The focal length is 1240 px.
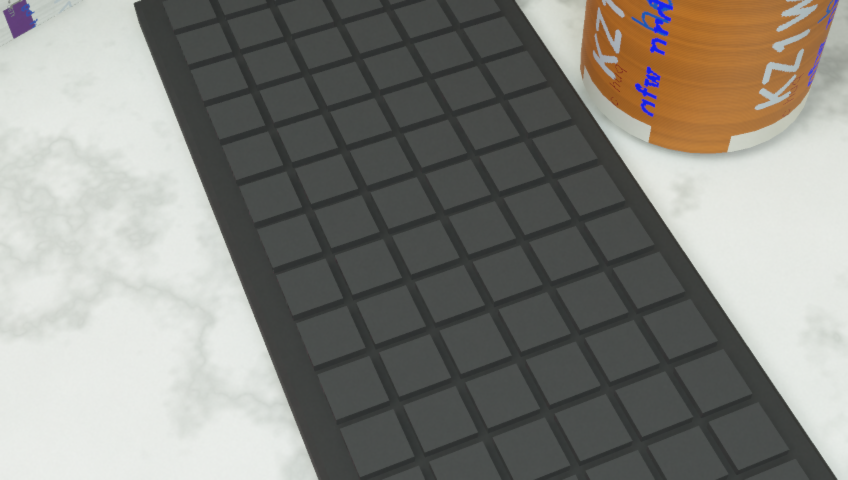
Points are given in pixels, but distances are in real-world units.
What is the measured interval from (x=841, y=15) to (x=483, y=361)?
212 mm

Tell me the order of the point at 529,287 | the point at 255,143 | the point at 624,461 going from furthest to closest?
the point at 255,143 > the point at 529,287 > the point at 624,461

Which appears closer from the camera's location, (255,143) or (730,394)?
(730,394)

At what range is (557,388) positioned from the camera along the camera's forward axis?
1.150 ft

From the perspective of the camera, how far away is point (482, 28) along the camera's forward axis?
439 millimetres

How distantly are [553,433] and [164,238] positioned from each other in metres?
0.15

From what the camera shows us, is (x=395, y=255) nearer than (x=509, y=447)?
No

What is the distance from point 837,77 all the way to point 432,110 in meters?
0.15

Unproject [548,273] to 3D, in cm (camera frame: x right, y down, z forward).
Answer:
(3.8, 1.0, 37.5)

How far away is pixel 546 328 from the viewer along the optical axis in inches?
14.28

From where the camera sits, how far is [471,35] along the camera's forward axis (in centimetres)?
43.7

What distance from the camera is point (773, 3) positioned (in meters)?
0.36

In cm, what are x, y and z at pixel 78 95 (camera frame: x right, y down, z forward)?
(-12.5, -5.2, 44.7)

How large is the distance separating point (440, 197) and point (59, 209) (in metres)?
0.13

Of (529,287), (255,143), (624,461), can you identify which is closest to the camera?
(624,461)

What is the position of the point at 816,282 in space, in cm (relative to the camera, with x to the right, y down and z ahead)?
(12.4, 1.3, 39.1)

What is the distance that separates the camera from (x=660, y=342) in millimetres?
359

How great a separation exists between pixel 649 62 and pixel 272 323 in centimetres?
14.4

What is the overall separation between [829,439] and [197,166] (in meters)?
0.22

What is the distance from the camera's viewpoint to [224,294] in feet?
1.29

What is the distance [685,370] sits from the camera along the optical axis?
353 millimetres

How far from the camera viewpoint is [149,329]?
386 millimetres

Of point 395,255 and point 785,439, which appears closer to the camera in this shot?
point 785,439
